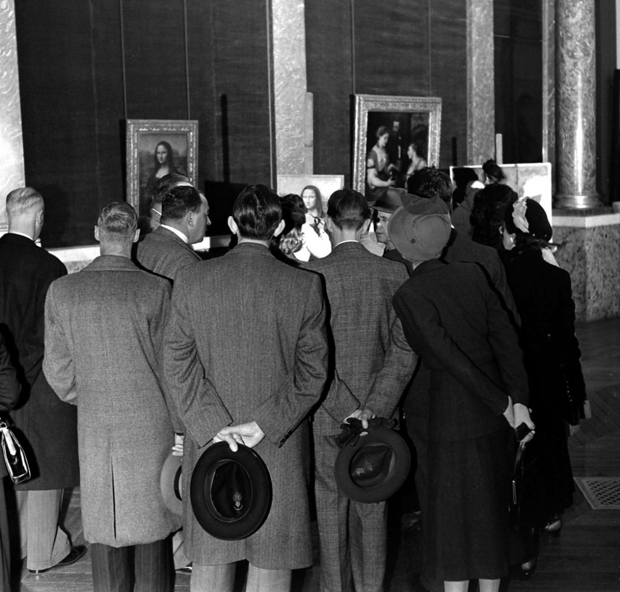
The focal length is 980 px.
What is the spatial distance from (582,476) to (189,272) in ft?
12.0

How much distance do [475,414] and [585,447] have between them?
3.43m

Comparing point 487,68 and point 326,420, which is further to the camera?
point 487,68

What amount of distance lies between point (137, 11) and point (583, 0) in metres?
6.19

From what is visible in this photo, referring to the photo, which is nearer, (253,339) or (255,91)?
(253,339)

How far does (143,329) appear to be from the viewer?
12.9 feet

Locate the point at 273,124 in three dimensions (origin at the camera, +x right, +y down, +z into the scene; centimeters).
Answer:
(-37, -175, 999)

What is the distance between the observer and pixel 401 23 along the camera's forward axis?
11578 mm

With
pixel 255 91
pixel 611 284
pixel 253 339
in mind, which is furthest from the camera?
pixel 611 284

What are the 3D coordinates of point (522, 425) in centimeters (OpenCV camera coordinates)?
(85, 52, 391)

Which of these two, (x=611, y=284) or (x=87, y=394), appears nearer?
(x=87, y=394)

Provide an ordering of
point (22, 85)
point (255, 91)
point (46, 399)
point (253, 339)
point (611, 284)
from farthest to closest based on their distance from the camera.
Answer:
point (611, 284), point (255, 91), point (22, 85), point (46, 399), point (253, 339)

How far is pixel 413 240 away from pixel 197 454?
3.95ft

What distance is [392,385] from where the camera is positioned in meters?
4.11

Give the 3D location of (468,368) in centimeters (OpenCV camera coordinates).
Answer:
(61, 28, 380)

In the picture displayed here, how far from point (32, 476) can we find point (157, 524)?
0.94 m

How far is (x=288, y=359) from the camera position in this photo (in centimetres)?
370

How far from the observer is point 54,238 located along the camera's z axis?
816 centimetres

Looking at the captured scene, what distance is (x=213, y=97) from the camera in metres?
9.49

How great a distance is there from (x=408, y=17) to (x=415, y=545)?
8009mm

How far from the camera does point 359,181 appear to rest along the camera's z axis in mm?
10719

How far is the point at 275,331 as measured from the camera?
3.66 m

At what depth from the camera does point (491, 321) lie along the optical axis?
3.91 m
